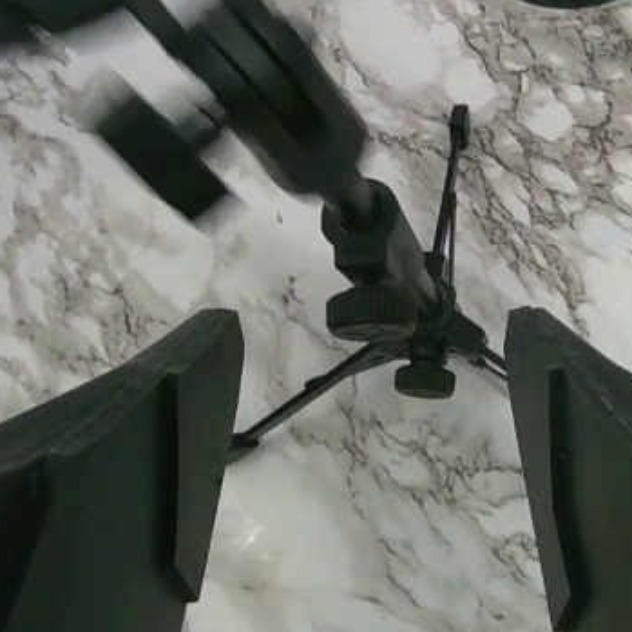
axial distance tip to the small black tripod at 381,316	1.6 cm.
